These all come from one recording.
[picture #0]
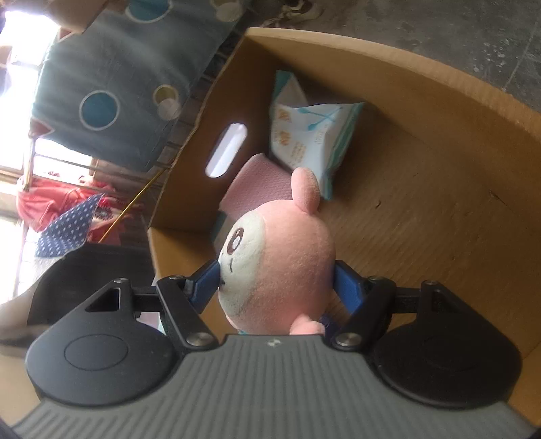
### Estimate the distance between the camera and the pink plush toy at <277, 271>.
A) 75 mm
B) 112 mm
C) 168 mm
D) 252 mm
B

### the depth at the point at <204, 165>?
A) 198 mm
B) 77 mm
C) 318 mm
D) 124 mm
C

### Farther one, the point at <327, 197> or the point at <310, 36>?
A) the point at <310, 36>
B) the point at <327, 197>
B

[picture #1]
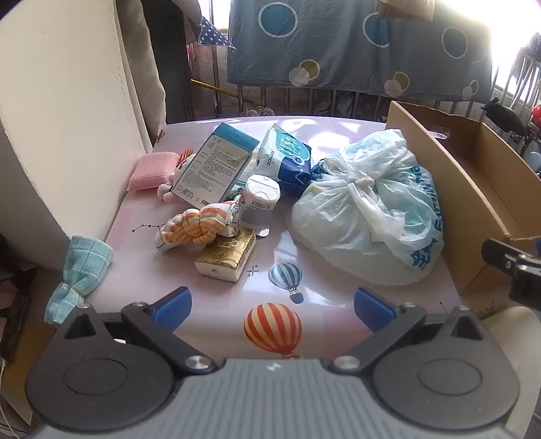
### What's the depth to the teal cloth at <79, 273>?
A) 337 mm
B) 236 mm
B

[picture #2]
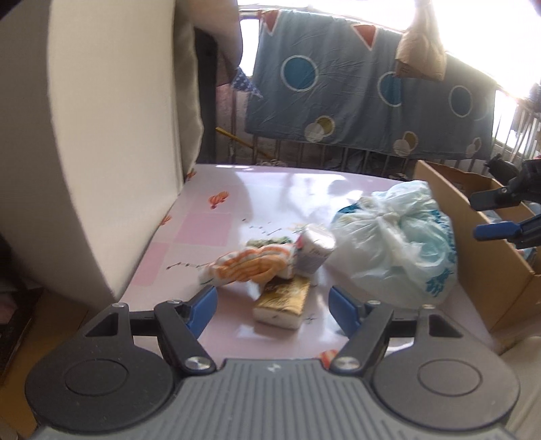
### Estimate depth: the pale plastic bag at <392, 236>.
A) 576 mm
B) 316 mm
B

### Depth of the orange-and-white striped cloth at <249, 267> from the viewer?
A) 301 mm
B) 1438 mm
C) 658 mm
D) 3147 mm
A

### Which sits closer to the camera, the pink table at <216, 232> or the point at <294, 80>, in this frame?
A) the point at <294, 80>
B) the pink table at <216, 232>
B

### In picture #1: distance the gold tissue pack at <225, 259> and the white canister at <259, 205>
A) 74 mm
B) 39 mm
A

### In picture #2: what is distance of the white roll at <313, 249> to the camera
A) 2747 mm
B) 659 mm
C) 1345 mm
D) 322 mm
D

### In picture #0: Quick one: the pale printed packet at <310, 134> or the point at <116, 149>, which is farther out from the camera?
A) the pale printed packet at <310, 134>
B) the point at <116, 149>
B

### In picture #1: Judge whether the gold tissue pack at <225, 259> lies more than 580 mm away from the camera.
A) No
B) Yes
A

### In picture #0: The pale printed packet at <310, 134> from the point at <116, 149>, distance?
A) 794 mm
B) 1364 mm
B

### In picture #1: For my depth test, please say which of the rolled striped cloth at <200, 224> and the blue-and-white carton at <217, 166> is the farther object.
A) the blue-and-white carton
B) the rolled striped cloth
A

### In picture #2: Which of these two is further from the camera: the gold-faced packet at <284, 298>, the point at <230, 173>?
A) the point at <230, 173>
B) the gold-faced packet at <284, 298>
A

